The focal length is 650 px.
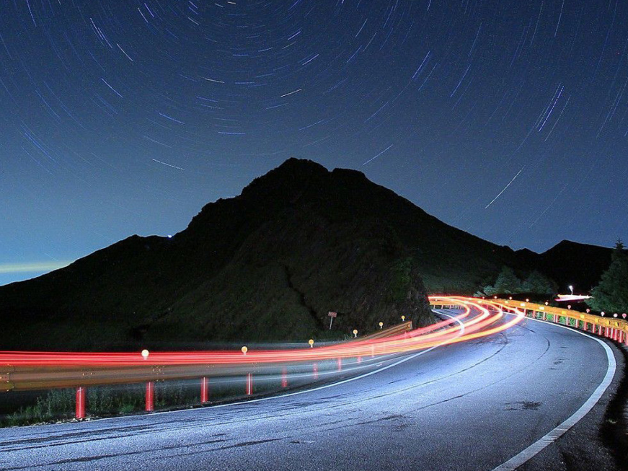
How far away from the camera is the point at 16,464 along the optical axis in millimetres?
6276

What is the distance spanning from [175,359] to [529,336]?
15893 mm

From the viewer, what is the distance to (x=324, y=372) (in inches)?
800

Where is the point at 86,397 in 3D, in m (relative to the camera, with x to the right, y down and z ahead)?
(-5.86, 4.19, 16.83)

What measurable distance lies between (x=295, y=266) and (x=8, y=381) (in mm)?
64245

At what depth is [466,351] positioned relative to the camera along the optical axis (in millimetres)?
23340

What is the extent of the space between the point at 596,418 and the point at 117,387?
537 inches

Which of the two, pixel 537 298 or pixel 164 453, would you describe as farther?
pixel 537 298

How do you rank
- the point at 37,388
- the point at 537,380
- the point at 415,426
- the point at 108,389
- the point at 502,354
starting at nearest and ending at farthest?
the point at 415,426 < the point at 37,388 < the point at 537,380 < the point at 108,389 < the point at 502,354

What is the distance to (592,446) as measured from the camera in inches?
278

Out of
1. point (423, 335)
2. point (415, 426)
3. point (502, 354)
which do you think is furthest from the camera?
point (423, 335)

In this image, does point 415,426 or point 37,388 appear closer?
point 415,426

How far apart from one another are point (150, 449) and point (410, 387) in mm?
7689

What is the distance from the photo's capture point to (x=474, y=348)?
79.8ft

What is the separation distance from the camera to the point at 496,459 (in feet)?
20.8

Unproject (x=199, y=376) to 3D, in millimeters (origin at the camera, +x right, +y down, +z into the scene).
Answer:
(-2661, 3316, 15141)

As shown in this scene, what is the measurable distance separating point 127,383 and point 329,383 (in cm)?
509

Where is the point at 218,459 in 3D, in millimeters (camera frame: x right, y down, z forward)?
(-948, 2244, 6453)

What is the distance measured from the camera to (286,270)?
7668 centimetres

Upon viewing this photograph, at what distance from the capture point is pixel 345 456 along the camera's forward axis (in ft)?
21.4

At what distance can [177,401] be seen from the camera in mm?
16125

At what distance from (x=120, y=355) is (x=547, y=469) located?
18.3 metres

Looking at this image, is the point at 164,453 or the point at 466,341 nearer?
the point at 164,453
